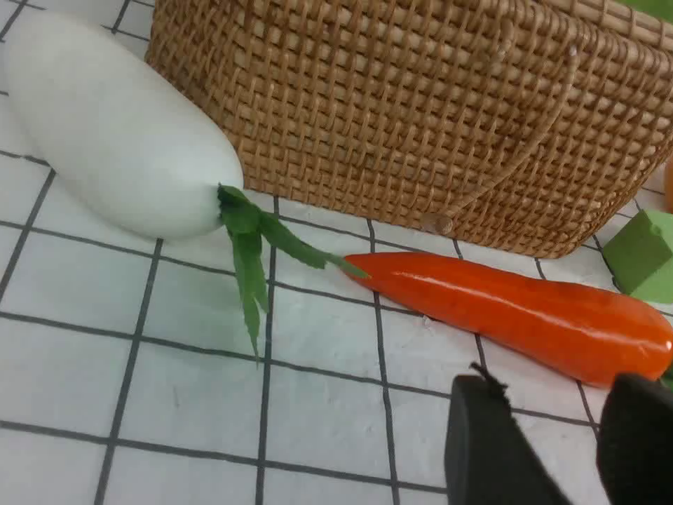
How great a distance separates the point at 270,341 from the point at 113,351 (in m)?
0.061

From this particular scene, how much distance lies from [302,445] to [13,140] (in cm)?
18.9

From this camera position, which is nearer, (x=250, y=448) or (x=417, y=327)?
(x=250, y=448)

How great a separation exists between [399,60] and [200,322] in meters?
0.130

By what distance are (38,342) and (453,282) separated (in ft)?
0.552

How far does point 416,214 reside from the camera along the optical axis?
0.320m

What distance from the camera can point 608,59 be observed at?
9.82 inches

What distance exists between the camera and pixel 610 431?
4.37 inches

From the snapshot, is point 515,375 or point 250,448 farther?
point 515,375

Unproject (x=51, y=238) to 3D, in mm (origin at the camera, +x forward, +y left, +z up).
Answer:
(252, 115, 6)

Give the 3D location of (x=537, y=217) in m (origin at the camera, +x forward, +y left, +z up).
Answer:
(0.323, -0.100, 0.018)

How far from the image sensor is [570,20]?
0.242 metres

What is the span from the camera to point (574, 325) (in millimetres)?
279

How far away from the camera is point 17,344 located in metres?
0.214

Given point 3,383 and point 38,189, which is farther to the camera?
point 38,189

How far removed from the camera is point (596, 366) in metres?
0.282

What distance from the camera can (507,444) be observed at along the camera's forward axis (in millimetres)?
92

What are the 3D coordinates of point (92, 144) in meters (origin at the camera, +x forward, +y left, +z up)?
(0.242, 0.095, 0.042)

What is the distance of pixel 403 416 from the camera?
0.254 meters

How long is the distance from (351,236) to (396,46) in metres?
0.098

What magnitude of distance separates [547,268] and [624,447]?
0.838 feet
